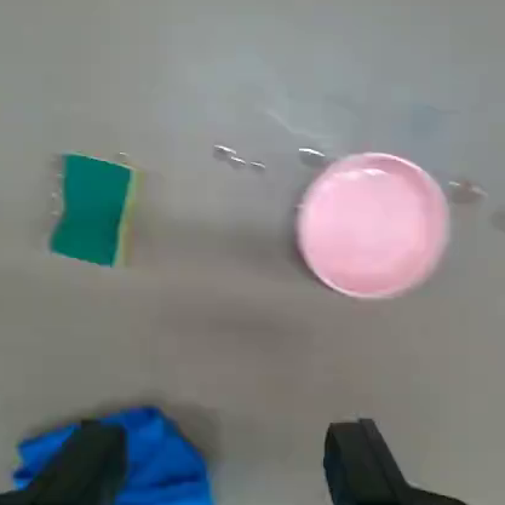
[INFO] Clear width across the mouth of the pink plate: 12.9 centimeters
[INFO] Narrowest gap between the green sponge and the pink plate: 16.4 centimeters
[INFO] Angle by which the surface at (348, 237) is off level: 7°
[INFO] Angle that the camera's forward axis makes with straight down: 11°
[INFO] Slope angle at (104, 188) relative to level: 1°
